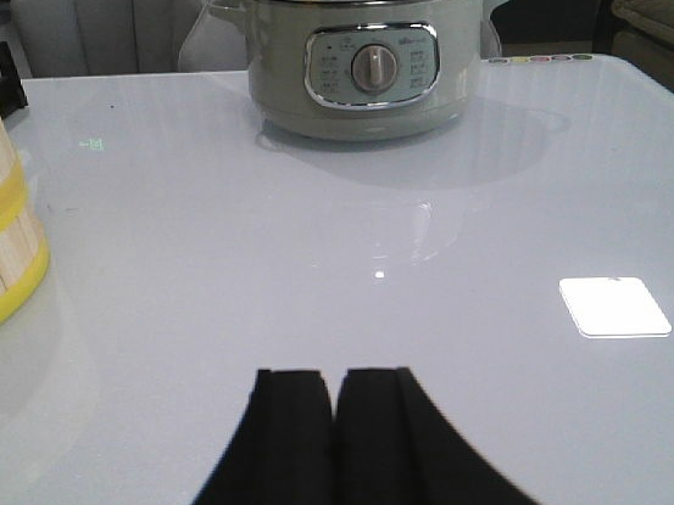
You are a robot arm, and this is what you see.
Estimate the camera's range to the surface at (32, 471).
29 centimetres

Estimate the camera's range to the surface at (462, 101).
59 centimetres

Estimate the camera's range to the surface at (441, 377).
33 centimetres

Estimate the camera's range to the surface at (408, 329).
37 centimetres

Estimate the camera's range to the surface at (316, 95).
55 centimetres

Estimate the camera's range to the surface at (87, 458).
30 centimetres

